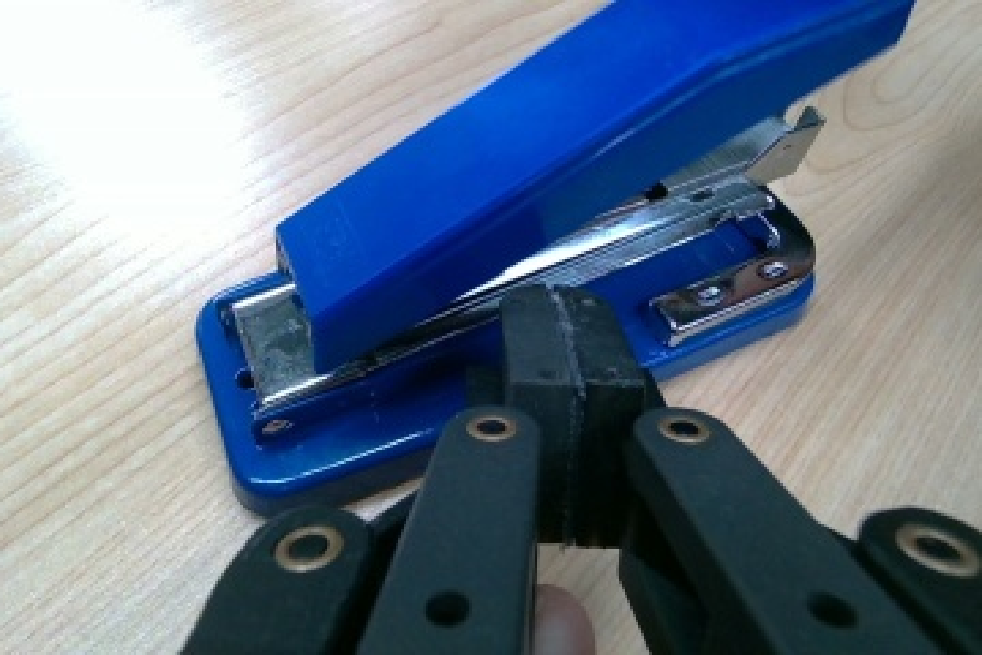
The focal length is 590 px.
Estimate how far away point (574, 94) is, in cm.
9.0
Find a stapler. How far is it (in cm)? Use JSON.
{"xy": [527, 151], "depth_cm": 8.9}
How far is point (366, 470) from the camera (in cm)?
10.4
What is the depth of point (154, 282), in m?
0.14
